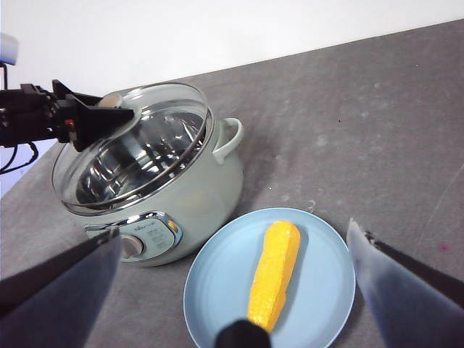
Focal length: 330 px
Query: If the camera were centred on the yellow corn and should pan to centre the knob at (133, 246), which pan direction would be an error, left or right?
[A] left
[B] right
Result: B
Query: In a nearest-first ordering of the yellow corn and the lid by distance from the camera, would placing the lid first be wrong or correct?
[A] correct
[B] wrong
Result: B
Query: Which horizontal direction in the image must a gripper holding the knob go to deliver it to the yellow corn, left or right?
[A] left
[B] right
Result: B
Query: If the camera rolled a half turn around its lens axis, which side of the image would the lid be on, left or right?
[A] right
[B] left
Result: A
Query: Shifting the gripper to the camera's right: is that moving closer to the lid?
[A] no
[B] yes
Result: A
